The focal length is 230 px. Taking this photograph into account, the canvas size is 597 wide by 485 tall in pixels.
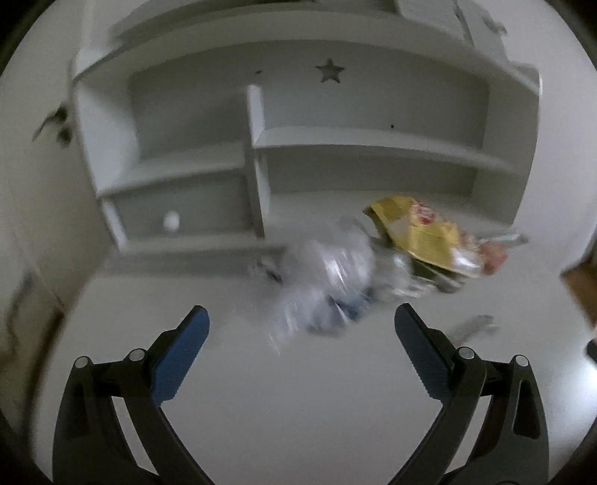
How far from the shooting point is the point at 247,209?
29.5 cm

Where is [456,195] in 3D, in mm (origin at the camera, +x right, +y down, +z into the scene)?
(371, -112, 434)

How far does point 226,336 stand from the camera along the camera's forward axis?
198 mm

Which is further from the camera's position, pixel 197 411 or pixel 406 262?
pixel 406 262

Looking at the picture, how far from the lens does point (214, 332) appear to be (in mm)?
201

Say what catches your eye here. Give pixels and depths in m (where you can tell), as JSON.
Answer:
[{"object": "blurry clear plastic wrapper", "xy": [328, 272]}, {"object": "white shelf", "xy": [336, 138], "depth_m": 0.278}, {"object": "yellow snack bag", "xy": [418, 231], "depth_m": 0.208}]

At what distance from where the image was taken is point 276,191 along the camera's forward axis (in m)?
0.42

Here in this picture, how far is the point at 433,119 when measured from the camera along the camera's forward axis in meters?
0.34

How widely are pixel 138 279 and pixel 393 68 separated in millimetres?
526

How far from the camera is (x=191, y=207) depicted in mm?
292

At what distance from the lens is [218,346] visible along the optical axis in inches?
7.42

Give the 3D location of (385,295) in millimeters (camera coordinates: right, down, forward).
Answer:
(86, 51, 208)

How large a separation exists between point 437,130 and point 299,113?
27.7cm

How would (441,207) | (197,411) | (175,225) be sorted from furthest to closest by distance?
(441,207), (175,225), (197,411)

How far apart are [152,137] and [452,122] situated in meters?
0.60

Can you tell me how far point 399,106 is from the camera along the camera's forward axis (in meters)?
0.33

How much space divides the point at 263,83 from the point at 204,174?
189mm

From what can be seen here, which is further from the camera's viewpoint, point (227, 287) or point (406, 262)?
point (227, 287)
